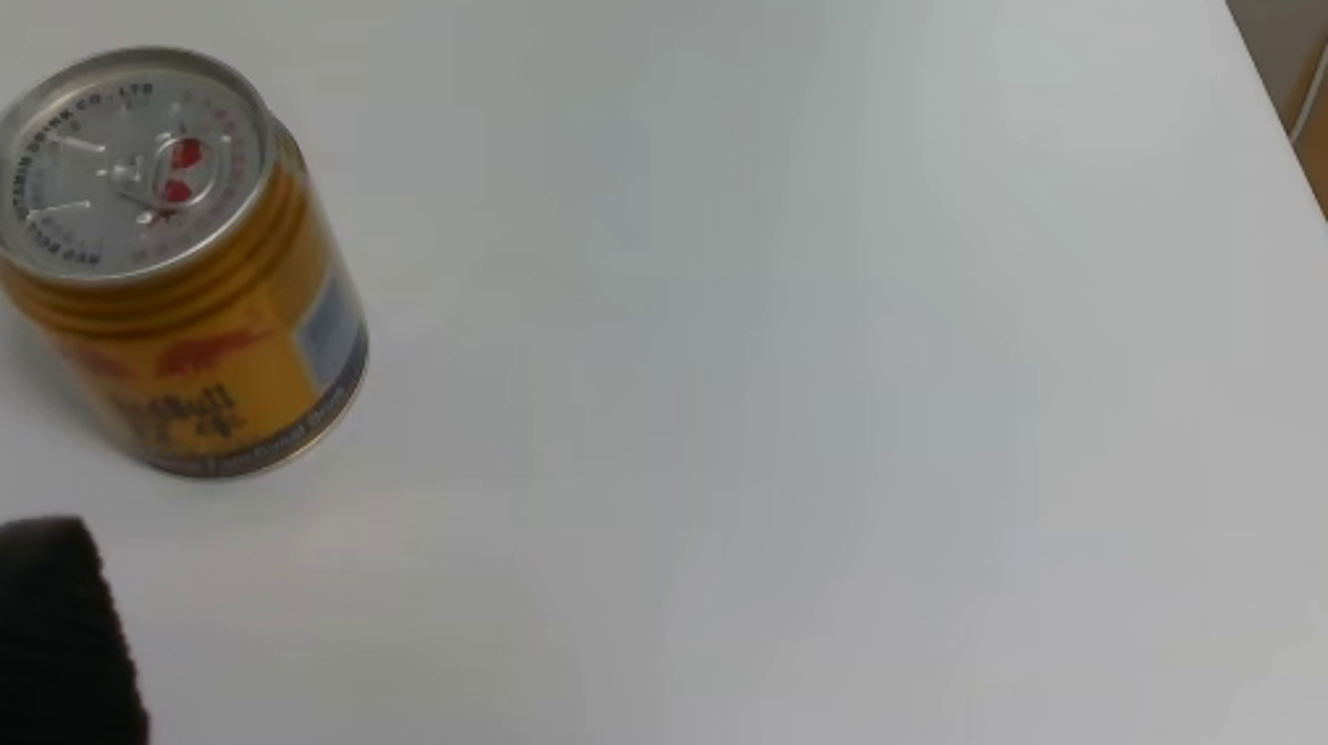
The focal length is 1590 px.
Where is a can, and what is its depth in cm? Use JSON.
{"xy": [177, 271], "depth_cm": 31.3}
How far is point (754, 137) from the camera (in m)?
0.437
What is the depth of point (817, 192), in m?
0.427
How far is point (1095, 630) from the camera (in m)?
0.358
